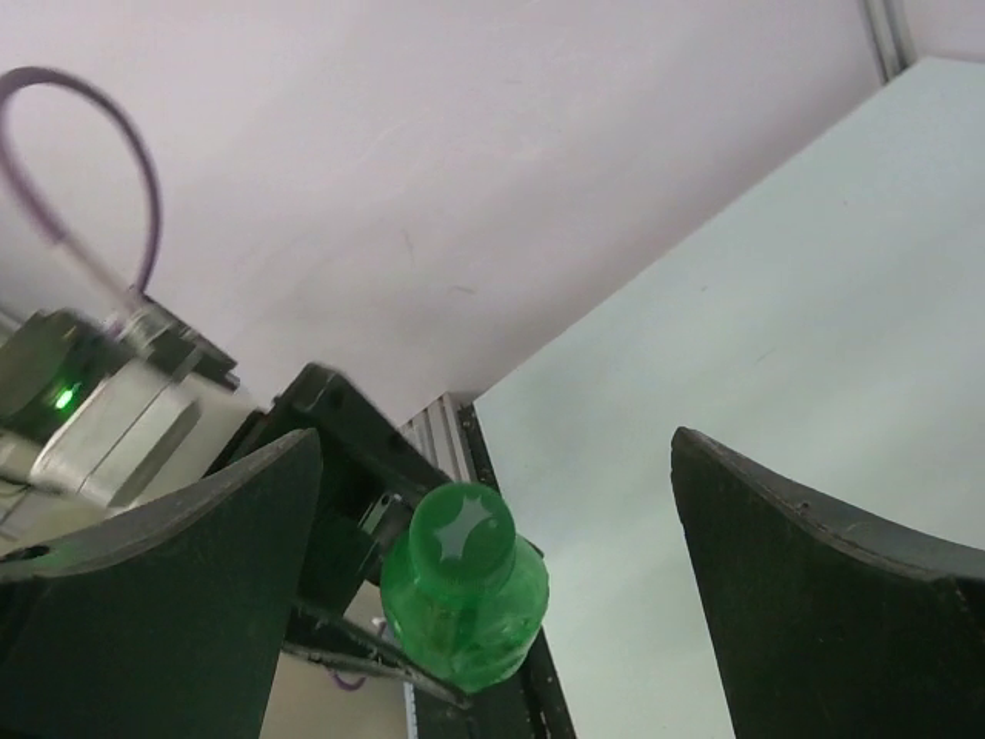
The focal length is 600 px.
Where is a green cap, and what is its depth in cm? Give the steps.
Position in the image: (464, 530)
Edge pixels: (463, 484), (463, 598)
Apparent size = 598 - 484 = 114 px
Actual size ≈ 3.4 cm
Distance = focal length × actual size / apparent size = 600 × 3.4 / 114 = 17.9 cm
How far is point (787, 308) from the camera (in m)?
0.608
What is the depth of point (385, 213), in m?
0.744
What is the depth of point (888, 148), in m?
0.657
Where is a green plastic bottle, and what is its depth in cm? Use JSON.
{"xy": [464, 585], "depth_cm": 17.5}
